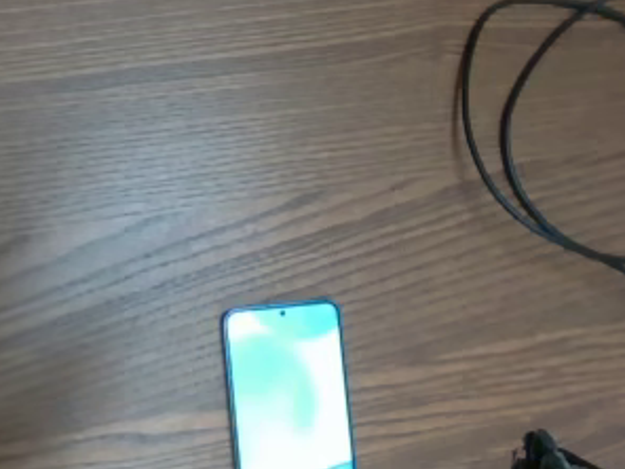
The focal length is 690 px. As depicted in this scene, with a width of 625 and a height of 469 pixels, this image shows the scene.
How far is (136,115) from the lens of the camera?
0.413m

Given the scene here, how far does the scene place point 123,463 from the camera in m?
0.393

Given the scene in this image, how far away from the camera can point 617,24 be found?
0.554 meters

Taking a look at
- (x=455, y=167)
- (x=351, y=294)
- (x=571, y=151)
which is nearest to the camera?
(x=351, y=294)

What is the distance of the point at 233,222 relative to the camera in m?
0.430

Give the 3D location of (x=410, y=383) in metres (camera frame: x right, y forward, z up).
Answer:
(0.062, 0.466, -0.097)

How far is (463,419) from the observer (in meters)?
0.479

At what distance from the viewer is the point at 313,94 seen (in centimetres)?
45.8

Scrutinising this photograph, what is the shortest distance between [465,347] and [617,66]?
0.798ft

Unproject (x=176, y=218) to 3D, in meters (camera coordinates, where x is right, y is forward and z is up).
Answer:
(-0.085, 0.417, 0.010)

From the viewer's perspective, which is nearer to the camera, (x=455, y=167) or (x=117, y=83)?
(x=117, y=83)

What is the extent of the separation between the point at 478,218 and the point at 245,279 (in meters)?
0.171

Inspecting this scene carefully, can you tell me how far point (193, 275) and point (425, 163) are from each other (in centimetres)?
17.8

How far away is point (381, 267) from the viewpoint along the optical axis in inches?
18.33

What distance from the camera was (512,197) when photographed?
50.7 cm

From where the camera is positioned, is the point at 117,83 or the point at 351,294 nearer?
the point at 117,83

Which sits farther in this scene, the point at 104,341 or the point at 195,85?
the point at 195,85

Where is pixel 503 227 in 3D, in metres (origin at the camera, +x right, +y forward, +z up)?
(0.128, 0.502, 0.005)

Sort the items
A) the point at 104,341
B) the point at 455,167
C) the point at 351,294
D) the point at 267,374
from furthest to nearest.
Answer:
1. the point at 455,167
2. the point at 351,294
3. the point at 267,374
4. the point at 104,341

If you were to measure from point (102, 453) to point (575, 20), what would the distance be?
448 millimetres

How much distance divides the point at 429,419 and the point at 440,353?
0.043 metres

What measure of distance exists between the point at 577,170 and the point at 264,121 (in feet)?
0.771

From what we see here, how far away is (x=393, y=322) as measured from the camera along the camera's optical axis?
0.465 metres
